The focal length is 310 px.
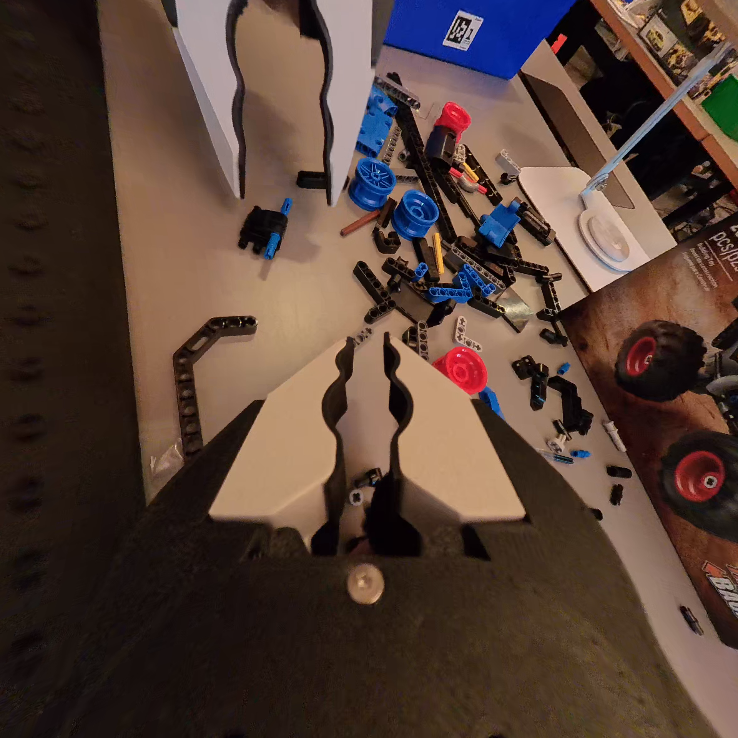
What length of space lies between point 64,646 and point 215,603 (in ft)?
0.307

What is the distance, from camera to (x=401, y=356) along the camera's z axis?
115 millimetres

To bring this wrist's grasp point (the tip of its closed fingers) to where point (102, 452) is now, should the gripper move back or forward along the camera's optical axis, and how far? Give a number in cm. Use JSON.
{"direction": "back", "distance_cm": 3.9}

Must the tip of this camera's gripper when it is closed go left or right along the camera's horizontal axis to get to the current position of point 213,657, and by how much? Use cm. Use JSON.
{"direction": "left", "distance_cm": 2.2}

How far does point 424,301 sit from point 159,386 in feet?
0.551

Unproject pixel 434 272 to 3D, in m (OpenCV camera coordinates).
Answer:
(0.049, -0.072, 0.231)

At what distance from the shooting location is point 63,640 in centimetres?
9.2

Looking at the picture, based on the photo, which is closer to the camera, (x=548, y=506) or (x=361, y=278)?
(x=548, y=506)

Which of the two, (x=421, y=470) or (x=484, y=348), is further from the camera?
(x=484, y=348)

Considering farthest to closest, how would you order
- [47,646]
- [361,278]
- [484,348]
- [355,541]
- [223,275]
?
[484,348] > [361,278] > [223,275] > [355,541] > [47,646]

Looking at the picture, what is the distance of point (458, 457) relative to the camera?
76 millimetres

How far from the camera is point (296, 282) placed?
0.190 metres

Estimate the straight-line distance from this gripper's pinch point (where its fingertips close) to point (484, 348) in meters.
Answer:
0.117

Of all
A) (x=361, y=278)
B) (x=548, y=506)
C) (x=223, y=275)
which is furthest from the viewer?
(x=361, y=278)

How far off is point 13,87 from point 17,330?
0.127 metres

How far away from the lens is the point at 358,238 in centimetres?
22.3

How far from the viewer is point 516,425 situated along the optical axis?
0.217m

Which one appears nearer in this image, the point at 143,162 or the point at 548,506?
the point at 548,506

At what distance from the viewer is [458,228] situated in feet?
0.898

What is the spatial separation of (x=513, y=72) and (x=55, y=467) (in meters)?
0.632

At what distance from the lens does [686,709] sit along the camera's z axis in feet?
0.135

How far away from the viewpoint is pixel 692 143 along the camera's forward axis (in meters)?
1.324

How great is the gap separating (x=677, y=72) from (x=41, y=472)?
7.272ft

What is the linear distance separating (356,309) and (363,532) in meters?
0.128

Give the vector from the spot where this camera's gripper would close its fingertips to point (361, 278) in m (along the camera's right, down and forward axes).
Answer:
(-0.006, -0.045, 0.054)

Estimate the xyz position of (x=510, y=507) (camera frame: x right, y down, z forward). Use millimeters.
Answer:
(30, 29, 65)

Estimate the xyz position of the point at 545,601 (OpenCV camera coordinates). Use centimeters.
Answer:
(2.7, 3.6, 4.7)
